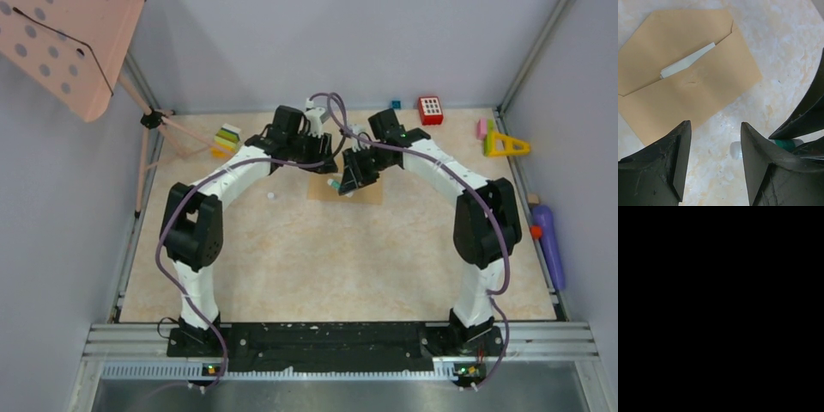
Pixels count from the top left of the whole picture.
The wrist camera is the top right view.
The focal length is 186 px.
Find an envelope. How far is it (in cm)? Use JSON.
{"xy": [695, 96], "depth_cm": 27.9}
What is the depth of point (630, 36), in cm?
24.3
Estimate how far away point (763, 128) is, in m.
0.332
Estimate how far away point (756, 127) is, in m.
0.327
